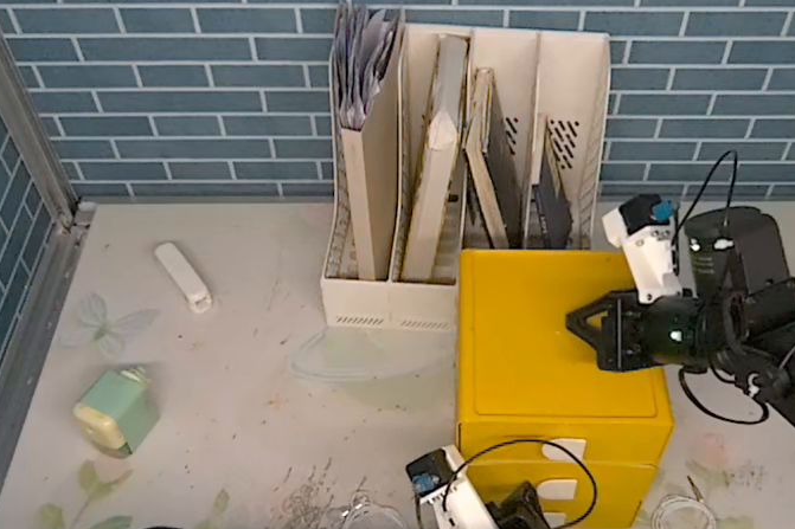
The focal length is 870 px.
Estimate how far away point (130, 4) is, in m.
1.031
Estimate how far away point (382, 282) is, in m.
1.039
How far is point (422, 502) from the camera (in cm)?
73.5
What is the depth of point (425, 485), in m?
0.731
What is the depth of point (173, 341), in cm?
108.4
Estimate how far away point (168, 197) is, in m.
1.269
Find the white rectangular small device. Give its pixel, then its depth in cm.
(197, 296), 109.4 cm
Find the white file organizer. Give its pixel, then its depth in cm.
(449, 142), 94.0 cm
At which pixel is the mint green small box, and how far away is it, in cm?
(116, 408), 93.7 cm
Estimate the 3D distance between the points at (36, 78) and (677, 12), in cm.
80.6
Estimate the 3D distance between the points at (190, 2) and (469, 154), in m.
0.376
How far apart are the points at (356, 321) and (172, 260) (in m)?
0.259
